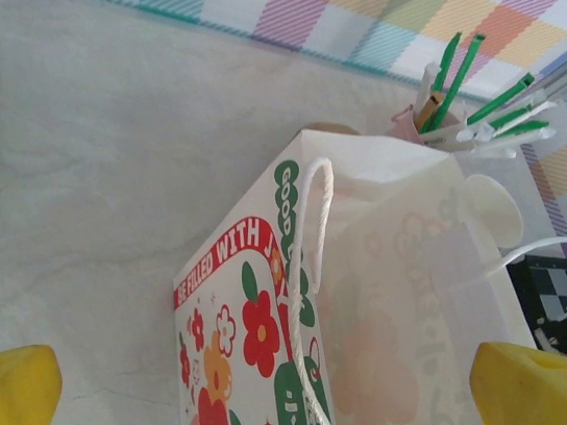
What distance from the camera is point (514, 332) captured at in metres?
0.224

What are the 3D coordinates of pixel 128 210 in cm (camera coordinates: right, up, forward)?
(-16.4, 0.2, 42.6)

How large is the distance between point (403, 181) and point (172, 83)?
0.368 meters

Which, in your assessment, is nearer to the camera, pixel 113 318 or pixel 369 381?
pixel 369 381

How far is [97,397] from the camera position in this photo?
1.128ft

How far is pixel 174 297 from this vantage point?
0.406 m

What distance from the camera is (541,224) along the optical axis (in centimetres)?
74.4

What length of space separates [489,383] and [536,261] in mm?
628

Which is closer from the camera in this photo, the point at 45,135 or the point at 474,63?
the point at 45,135

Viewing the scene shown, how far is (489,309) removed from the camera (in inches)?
9.37

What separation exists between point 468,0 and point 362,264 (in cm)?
53.4

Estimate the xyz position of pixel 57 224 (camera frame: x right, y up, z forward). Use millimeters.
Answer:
(-222, -12, 389)

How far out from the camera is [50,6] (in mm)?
492

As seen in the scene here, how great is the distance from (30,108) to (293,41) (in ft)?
1.356

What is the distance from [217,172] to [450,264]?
30.8cm

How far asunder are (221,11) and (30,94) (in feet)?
0.988

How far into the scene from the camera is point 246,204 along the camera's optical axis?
257 mm

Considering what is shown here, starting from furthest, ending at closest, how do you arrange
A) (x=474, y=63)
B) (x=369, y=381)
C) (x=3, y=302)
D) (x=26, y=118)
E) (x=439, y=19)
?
1. (x=474, y=63)
2. (x=439, y=19)
3. (x=26, y=118)
4. (x=3, y=302)
5. (x=369, y=381)

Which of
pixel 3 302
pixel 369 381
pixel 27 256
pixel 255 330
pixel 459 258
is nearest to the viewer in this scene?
pixel 255 330

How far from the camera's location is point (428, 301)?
27.8 centimetres

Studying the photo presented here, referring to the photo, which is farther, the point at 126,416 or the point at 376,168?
the point at 126,416

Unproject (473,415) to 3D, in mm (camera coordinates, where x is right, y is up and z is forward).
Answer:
(109, -116, 239)

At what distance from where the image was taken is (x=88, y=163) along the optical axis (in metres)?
0.428
